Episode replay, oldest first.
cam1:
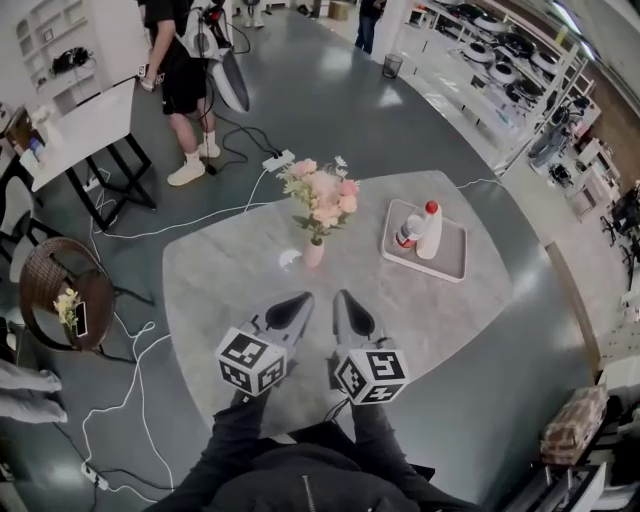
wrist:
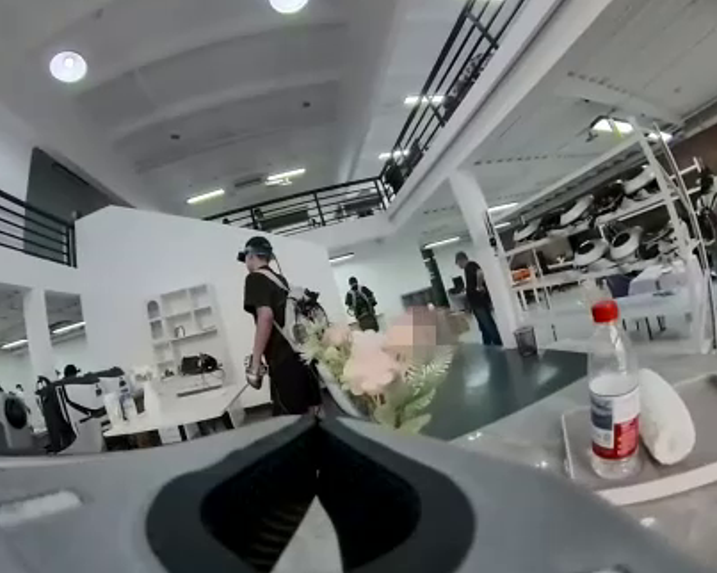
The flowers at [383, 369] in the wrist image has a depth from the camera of 0.26 m.
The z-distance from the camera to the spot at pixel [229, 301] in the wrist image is 3.26 m.
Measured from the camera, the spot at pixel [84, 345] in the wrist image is 4.15 m away.
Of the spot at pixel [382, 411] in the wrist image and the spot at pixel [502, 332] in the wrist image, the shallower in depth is the spot at pixel [382, 411] in the wrist image.
